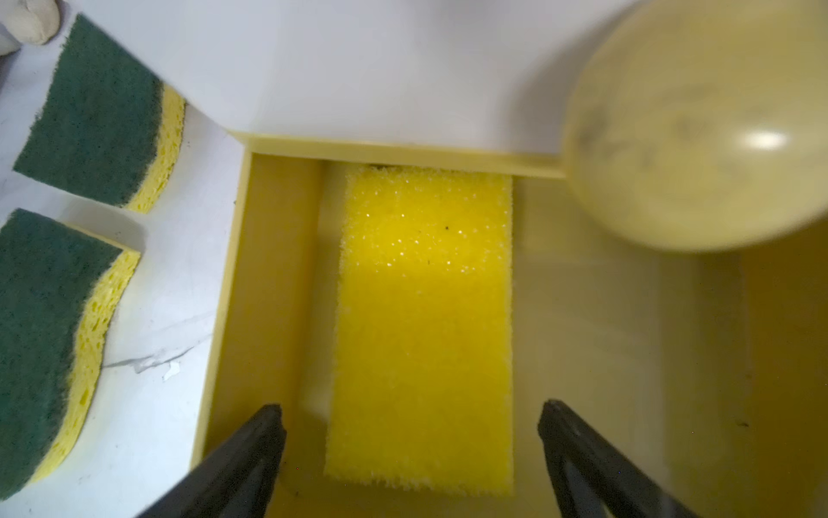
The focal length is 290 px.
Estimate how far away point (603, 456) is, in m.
0.068
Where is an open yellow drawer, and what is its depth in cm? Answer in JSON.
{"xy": [264, 269], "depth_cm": 10.4}
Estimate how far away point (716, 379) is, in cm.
12.1
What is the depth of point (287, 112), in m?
0.070
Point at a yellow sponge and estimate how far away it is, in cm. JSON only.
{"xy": [426, 323], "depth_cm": 11.3}
